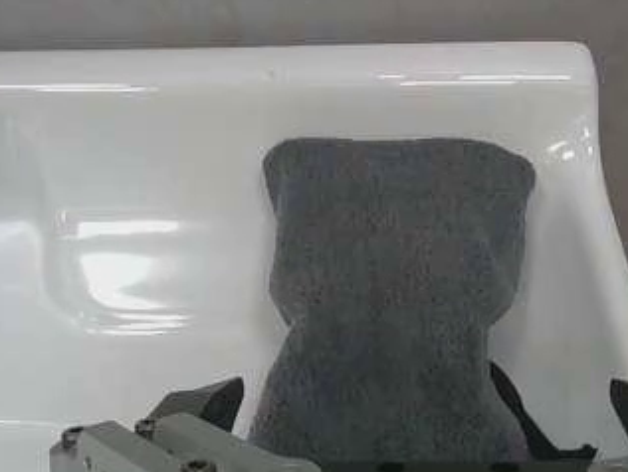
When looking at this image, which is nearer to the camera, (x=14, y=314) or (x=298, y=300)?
(x=298, y=300)

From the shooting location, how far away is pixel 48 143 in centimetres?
29.9

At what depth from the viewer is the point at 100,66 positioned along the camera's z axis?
29.5 centimetres

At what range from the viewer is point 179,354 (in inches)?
11.71

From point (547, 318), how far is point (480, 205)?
47mm

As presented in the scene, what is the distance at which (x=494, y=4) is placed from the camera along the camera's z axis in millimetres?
285

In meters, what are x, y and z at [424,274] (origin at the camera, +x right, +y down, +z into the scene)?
(0.037, 0.013, 0.251)

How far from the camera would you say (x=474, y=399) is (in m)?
0.24

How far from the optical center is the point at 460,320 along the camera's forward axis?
248 millimetres

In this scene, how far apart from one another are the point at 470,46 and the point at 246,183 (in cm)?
10.3

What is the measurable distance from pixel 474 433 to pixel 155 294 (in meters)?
0.14

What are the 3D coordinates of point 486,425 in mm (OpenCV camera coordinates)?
(53, 58, 235)

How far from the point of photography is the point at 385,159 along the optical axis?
0.899 ft

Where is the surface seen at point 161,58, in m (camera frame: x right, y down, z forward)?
(-0.057, -0.068, 0.297)

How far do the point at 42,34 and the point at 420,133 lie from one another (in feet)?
0.48

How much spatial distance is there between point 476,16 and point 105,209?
0.16m

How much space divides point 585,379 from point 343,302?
0.275 feet

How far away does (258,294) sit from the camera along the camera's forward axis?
302mm

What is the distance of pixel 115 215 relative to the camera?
1.007ft
